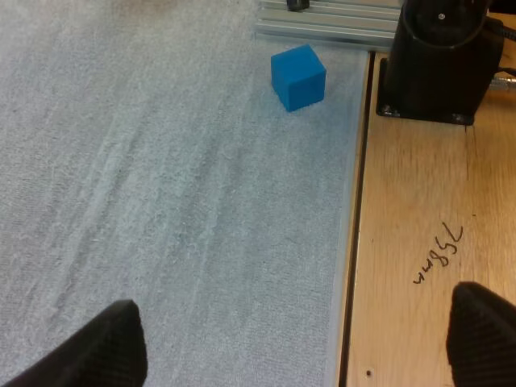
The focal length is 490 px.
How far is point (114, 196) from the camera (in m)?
0.45
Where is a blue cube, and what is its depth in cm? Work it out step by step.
Location: (298, 70)
Edges: (289, 50), (308, 104)
Span in pixels = √((308 − 289)² + (104 − 50)²) = 57 px
Actual span ≈ 5.5 cm
Depth = focal length × actual span / span in pixels = 490 × 5.5 / 57 = 47.3 cm
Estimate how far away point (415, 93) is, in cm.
45.6
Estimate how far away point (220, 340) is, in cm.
37.6
